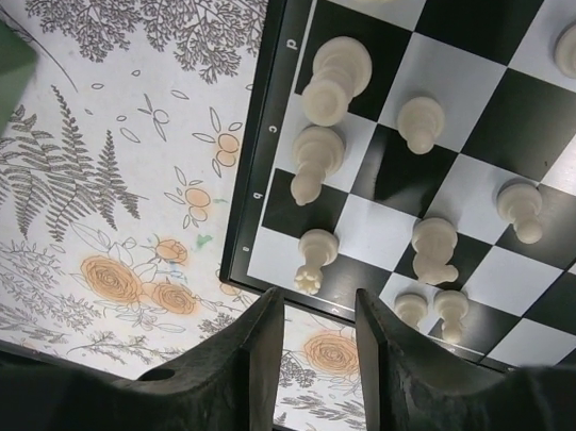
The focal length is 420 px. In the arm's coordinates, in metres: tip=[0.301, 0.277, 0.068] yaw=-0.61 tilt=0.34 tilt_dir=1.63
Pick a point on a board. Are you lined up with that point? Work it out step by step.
Board: pixel (566, 299)
Spot straight below the gripper: (336, 238)
Offset right in the image ≈ 0.101 m
Offset up in the image ≈ -0.023 m
Image right, in the arm's axes = (cos(yaw), sin(yaw)) = (cos(-0.61), sin(-0.61)) = (0.820, -0.573)
Image up, in the arm's axes = (-sin(yaw), cos(yaw)) = (0.573, 0.820)
Move = offset right × image right + offset up × image up = 0.101 × (0.820, -0.573) + (-0.023) × (0.573, 0.820) = (0.070, -0.077) m
New position = tip + move = (0.301, 0.277) + (0.070, -0.077) = (0.371, 0.200) m
Length of the move = √(0.070² + (-0.077)²) = 0.104 m
Lined up (within 0.02 m)? 0.104 ≥ 0.02, so no
